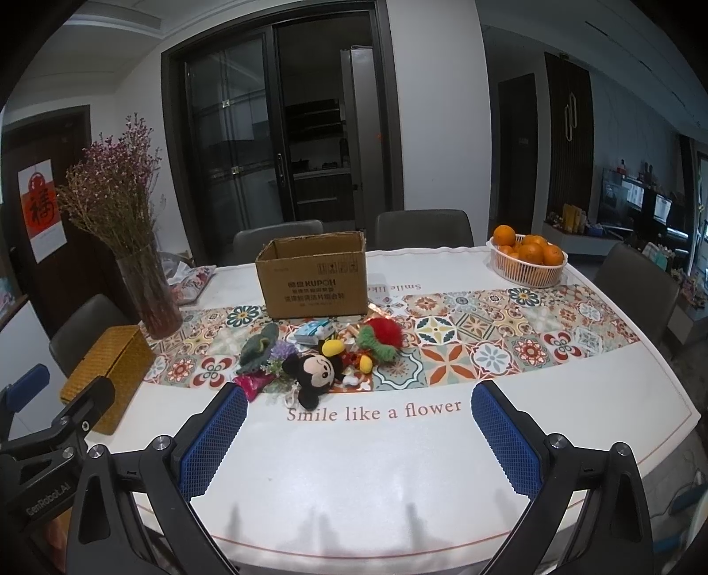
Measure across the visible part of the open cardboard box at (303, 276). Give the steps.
Actual size ~ 23.4 cm
Endpoints: (258, 280), (366, 272)
Size in pixels = sqrt((366 - 258)**2 + (280 - 272)**2) = 108 px
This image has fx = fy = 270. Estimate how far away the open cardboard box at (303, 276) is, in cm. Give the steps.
Depth = focal length * actual size / size in pixels = 270 * 23.4 / 108 = 58.5 cm
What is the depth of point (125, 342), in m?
0.435
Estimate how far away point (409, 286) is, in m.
0.707
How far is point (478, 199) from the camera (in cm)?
157.1
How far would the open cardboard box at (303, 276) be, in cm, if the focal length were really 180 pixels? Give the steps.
Depth = focal length * actual size / size in pixels = 180 * 23.4 / 108 = 39.0 cm
